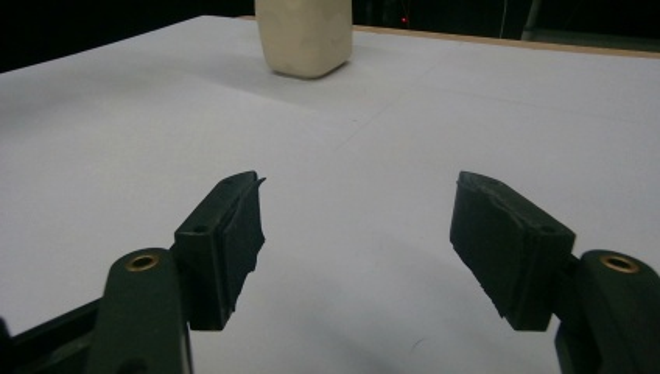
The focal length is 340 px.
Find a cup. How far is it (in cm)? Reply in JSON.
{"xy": [307, 35], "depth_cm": 31.7}
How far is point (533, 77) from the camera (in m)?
0.312
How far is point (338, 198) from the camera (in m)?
0.202
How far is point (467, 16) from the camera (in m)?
1.489
